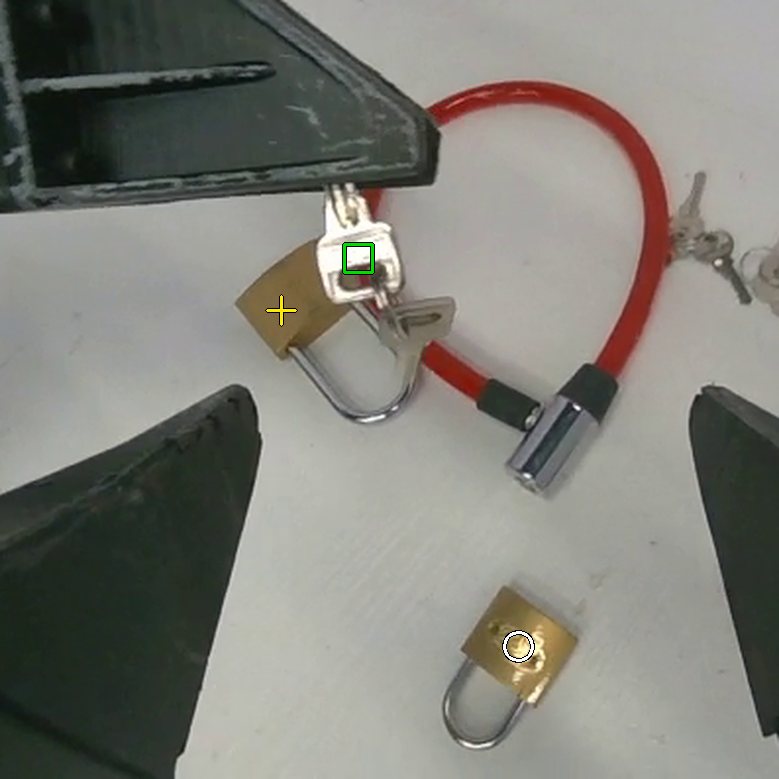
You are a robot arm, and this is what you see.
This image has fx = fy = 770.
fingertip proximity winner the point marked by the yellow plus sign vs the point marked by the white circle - The point marked by the white circle
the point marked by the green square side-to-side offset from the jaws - 26 millimetres left
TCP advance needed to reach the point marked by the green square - 33 millimetres
